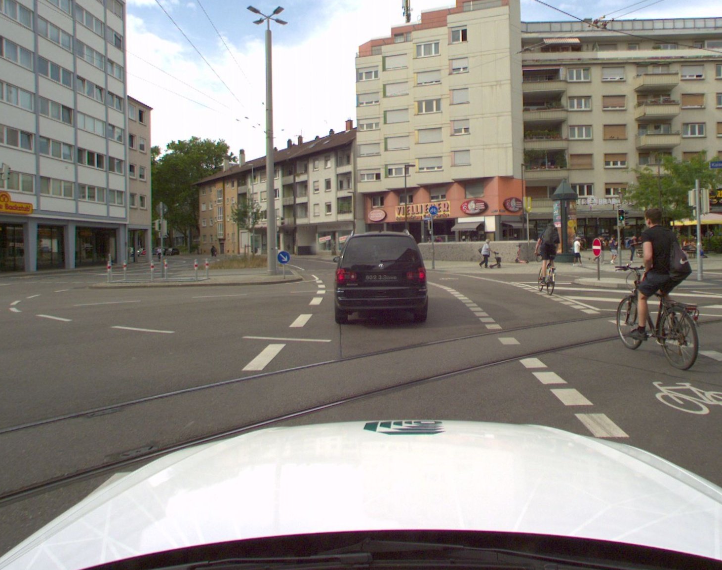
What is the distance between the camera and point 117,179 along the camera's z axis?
4368cm

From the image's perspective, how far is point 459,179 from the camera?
42703mm

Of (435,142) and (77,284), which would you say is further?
(435,142)

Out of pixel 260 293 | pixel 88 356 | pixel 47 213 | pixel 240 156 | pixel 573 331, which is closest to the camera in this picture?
pixel 88 356

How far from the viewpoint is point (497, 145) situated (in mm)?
40155

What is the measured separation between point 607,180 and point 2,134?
47534 mm

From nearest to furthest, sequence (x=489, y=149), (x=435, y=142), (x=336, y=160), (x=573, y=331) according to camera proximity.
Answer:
(x=573, y=331) < (x=489, y=149) < (x=435, y=142) < (x=336, y=160)

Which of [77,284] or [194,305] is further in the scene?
[77,284]

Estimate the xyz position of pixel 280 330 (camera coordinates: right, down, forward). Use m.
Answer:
(-1.37, 0.77, 8.64)

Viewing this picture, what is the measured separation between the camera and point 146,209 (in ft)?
161

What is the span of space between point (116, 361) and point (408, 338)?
13.7 ft

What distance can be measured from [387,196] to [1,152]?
32467 millimetres

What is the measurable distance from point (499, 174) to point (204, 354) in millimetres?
37770

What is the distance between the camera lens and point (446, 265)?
31.9 m

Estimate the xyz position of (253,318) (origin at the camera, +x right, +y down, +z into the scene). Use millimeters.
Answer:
(-2133, 637, 10085)

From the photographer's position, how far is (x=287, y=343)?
751 centimetres

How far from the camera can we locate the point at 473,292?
13599 millimetres

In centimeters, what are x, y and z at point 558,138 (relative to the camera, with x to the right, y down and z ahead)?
(1849, -1343, 4216)

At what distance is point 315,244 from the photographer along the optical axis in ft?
214

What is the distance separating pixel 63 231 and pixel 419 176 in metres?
33.0

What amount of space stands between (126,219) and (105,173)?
15.4ft

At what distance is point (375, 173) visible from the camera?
51.3 meters

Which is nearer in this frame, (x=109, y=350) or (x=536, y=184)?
(x=109, y=350)
